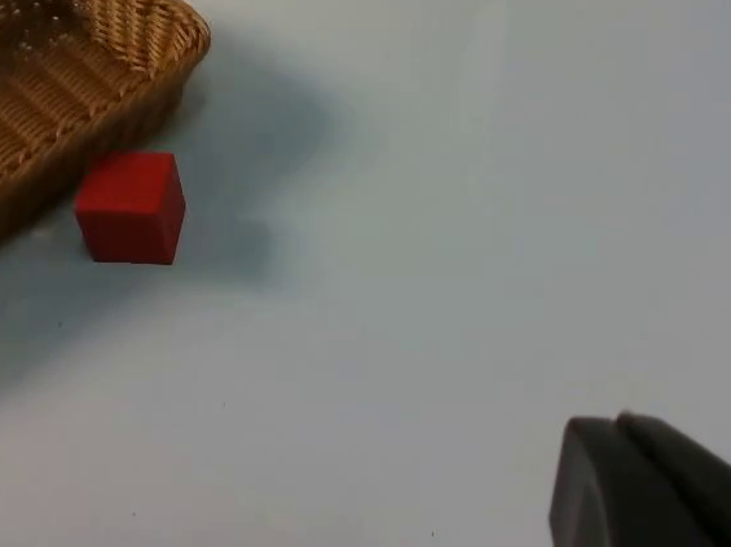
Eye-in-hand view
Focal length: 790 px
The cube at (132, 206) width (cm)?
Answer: Around 7.0 cm
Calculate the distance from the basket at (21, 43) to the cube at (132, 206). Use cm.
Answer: Around 24.1 cm
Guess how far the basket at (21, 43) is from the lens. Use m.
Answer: Around 0.610 m
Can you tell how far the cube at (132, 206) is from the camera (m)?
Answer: Around 0.452 m
